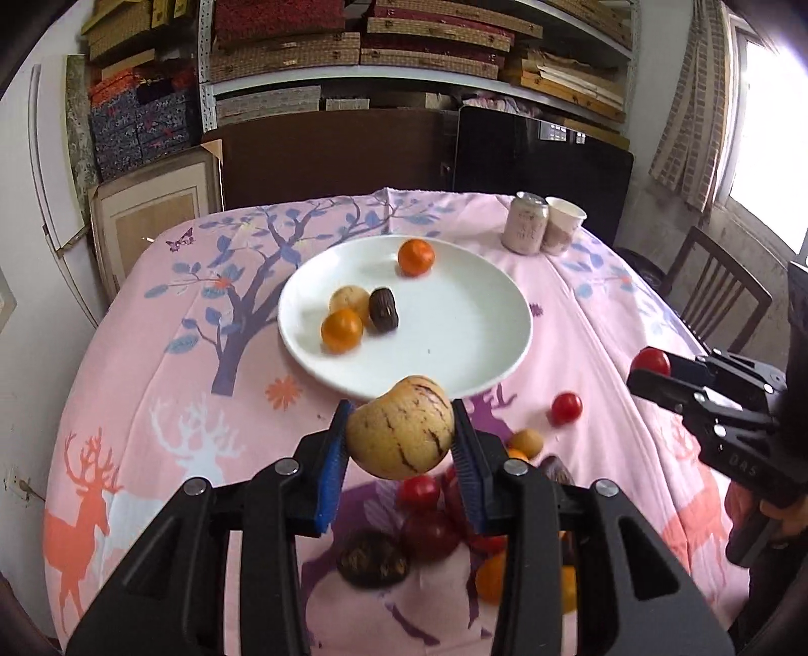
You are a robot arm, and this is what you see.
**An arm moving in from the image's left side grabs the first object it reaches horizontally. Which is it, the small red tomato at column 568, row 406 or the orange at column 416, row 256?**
The orange.

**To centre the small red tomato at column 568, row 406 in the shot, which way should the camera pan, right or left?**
Right.

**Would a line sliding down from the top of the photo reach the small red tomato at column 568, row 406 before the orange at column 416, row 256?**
No.

